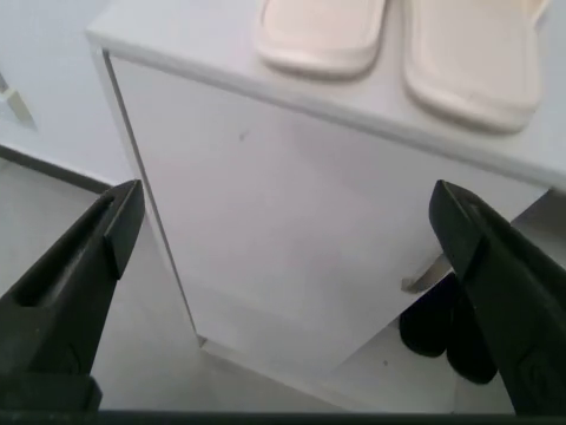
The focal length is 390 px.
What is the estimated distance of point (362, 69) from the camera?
9.08 inches

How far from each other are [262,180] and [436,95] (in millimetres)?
136

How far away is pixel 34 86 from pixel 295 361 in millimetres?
823

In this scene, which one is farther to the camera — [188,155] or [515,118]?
[188,155]

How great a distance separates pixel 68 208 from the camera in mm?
1109

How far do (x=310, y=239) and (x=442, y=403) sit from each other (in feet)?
2.135

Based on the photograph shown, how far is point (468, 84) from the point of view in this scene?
21.8cm

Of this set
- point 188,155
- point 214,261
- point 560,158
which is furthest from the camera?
point 214,261

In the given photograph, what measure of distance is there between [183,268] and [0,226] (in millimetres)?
887

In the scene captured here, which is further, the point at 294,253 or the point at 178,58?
the point at 294,253

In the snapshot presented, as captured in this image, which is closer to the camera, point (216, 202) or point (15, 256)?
point (216, 202)

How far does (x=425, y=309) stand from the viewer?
2.119 ft

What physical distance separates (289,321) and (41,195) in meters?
0.947

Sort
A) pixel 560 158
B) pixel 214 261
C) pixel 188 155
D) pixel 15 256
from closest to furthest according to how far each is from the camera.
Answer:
1. pixel 560 158
2. pixel 188 155
3. pixel 214 261
4. pixel 15 256

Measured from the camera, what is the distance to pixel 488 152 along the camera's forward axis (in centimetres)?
21.9

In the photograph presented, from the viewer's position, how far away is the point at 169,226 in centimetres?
41.4

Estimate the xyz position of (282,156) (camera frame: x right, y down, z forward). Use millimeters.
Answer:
(-1, -39, 271)

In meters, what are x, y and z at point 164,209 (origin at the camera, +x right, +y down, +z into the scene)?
(-0.121, -0.003, 0.385)

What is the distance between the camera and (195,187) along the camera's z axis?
0.337m

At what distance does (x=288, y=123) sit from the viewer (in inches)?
9.63

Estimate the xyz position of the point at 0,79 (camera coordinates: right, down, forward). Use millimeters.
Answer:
(-655, -307, 852)

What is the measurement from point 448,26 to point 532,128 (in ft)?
0.258

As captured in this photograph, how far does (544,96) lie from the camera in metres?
0.241
